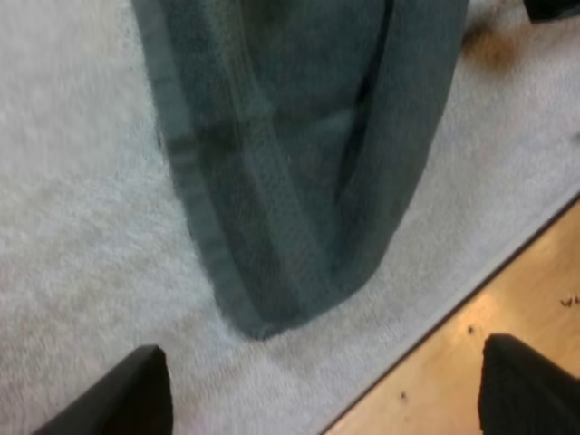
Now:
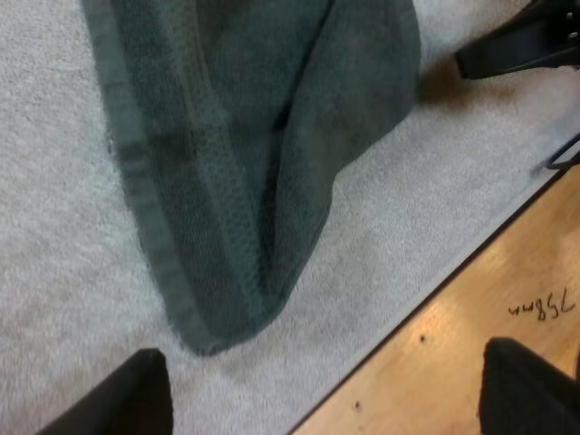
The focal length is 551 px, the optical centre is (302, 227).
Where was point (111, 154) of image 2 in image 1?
[160, 147]
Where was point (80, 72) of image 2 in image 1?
[131, 68]
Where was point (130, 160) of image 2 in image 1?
[178, 153]
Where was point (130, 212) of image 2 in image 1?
[179, 202]
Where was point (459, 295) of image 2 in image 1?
[509, 287]
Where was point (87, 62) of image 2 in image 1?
[137, 59]
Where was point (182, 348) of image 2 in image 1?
[230, 334]
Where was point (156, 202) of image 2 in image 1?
[203, 192]
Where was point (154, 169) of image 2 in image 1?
[202, 160]
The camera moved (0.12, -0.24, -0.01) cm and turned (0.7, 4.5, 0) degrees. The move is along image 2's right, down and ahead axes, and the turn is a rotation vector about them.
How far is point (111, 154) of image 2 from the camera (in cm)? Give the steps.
Same point in image 1: (160, 147)
Lens distortion: small
Without the rotation = (160, 147) rotated by (-0.7, -4.5, 0) degrees = (113, 152)
Parallax in x = 113 - 111 = 2 px, too small to triangulate
Estimated depth ≈ 33.6 cm
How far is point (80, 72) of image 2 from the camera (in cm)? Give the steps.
Same point in image 1: (131, 68)
Lens distortion: small
Without the rotation = (131, 68) rotated by (-0.7, -4.5, 0) degrees = (83, 71)
Parallax in x = 83 - 80 = 3 px, too small to triangulate
Estimated depth ≈ 33.8 cm
